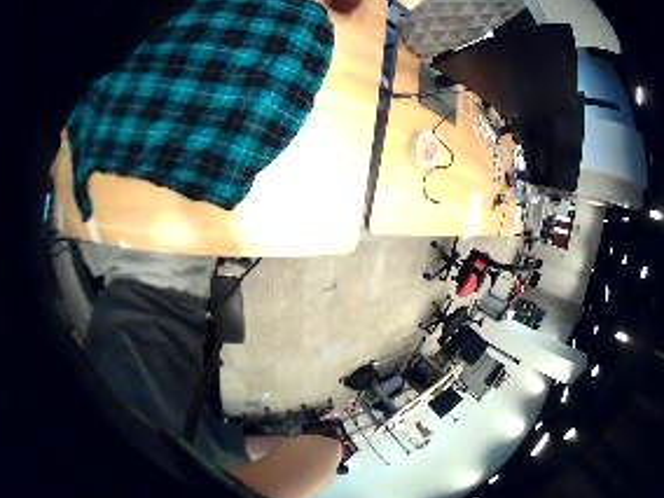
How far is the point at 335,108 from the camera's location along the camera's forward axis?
0.29 metres

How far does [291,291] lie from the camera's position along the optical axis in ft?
4.84

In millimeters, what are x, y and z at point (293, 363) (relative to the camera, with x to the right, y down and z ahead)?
(-429, 1292, 1849)

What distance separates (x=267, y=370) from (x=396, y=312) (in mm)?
1674

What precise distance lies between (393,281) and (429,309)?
1.28 meters

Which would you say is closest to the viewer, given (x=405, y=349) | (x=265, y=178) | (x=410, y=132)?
(x=265, y=178)

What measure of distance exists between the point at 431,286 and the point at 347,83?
2.71m

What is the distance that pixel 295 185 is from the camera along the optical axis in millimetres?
333

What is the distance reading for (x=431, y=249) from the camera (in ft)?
6.85

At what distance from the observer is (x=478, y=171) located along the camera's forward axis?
65.4 cm

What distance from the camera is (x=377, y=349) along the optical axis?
2.43 metres

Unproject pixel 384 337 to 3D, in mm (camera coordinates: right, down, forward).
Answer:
(709, 1262, 2371)

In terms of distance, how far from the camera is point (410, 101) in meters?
0.39

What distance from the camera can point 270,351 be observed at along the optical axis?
165.5cm

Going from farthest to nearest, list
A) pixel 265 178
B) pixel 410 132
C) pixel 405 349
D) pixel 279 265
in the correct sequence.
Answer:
pixel 405 349, pixel 279 265, pixel 410 132, pixel 265 178

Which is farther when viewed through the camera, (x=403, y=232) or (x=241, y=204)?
(x=403, y=232)

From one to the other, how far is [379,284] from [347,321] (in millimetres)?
528

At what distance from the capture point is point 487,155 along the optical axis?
656 millimetres

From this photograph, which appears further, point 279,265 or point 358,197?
point 279,265

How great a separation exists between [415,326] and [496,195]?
242.1 centimetres

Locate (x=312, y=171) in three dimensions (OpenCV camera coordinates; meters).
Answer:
(-0.041, -0.152, 0.334)

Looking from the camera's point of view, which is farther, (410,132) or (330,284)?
(330,284)

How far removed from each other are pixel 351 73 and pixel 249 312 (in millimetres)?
1614
